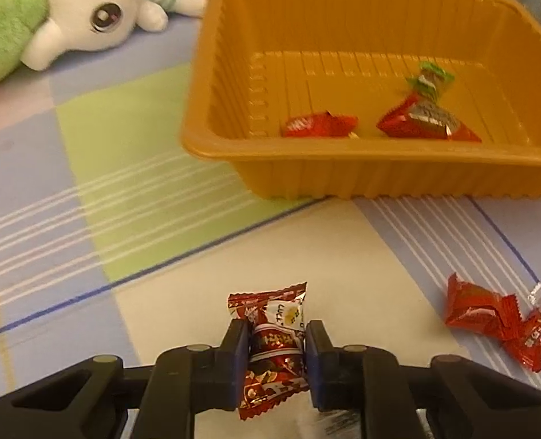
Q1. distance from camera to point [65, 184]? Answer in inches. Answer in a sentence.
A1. The camera sees point [65, 184] at a depth of 10.2 inches.

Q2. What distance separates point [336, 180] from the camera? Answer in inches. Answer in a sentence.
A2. Judging by eye, point [336, 180] is 9.1 inches from the camera.

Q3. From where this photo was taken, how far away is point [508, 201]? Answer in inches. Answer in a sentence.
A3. Point [508, 201] is at a depth of 10.1 inches.

